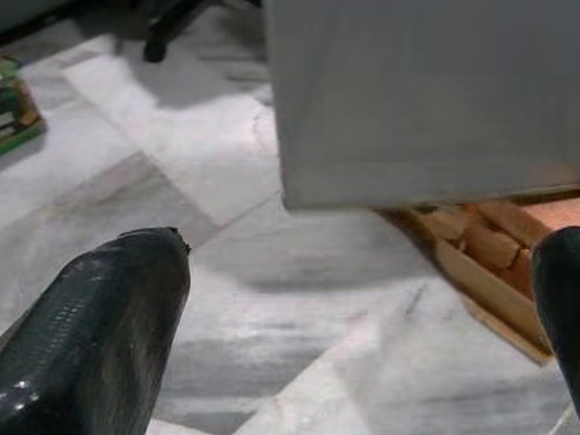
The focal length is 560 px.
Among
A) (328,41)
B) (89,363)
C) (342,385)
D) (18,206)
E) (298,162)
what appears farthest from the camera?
(18,206)

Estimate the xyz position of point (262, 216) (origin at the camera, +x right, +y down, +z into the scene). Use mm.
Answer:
(-50, -1, 1055)

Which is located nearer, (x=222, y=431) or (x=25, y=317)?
(x=25, y=317)

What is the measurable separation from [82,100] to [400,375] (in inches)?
39.20

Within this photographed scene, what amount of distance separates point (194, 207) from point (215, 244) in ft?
0.355

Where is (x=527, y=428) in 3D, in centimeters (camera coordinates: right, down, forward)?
(33.5, 29.8, 74.8)

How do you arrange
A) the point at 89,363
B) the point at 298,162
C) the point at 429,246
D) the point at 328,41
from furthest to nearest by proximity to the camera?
the point at 429,246 > the point at 298,162 > the point at 328,41 > the point at 89,363

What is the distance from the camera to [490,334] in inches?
33.23

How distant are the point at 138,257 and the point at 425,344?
821 millimetres

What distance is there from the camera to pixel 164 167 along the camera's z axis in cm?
117.5

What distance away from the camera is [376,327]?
0.871 m

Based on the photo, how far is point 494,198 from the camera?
783 millimetres

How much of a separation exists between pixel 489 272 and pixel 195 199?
1.866 feet

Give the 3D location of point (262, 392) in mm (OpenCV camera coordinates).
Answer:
(-40, 261, 824)

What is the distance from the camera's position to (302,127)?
26.50 inches

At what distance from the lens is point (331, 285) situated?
93.2cm

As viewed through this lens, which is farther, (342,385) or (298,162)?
(342,385)

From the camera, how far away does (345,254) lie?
3.193 ft

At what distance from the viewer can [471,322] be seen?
33.91 inches

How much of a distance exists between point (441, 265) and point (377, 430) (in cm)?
30.6

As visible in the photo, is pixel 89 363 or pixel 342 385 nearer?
pixel 89 363

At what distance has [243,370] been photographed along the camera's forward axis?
85.0cm

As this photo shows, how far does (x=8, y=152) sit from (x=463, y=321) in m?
1.015
